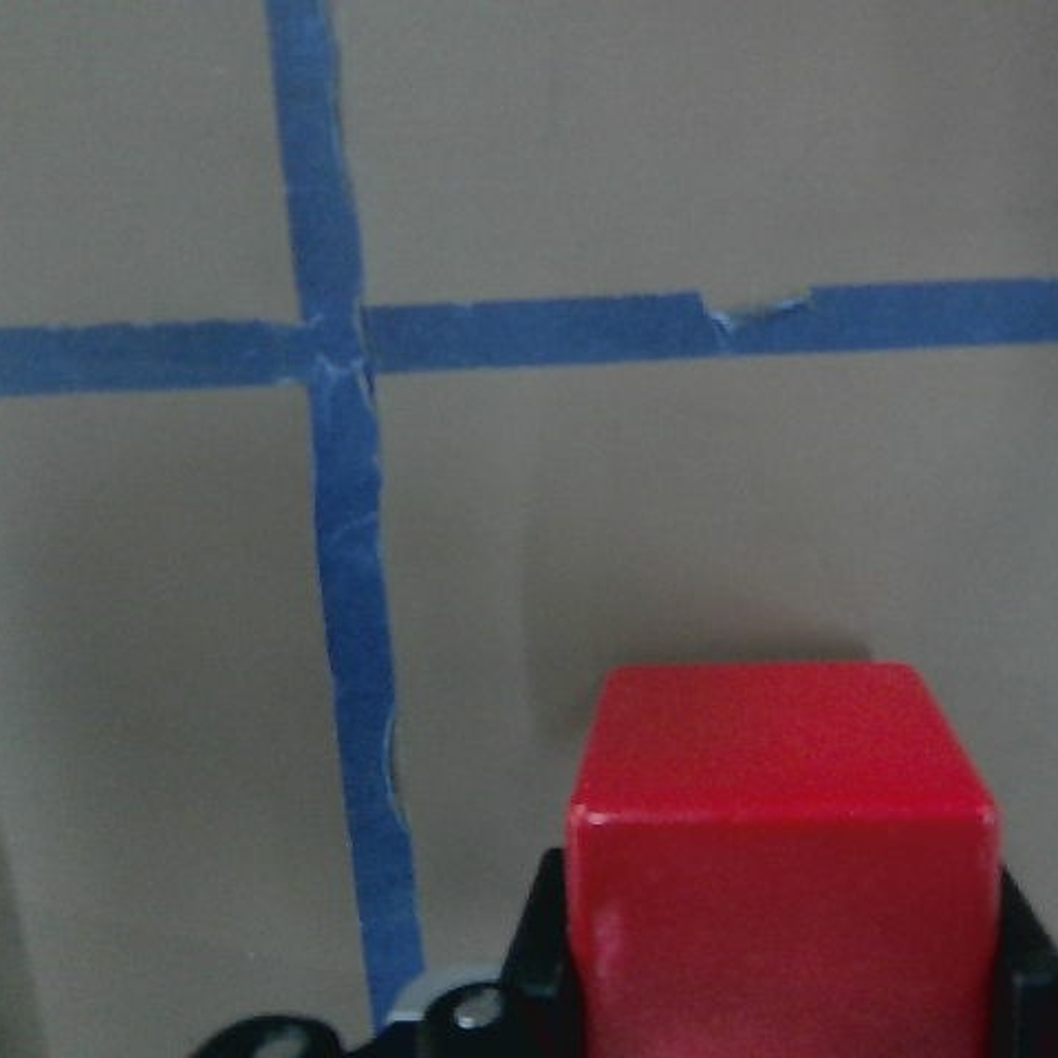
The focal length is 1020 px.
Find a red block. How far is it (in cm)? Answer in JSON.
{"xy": [787, 827], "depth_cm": 11.5}
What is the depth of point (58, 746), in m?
0.162
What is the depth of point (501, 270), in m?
0.150
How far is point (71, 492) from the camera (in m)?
0.154
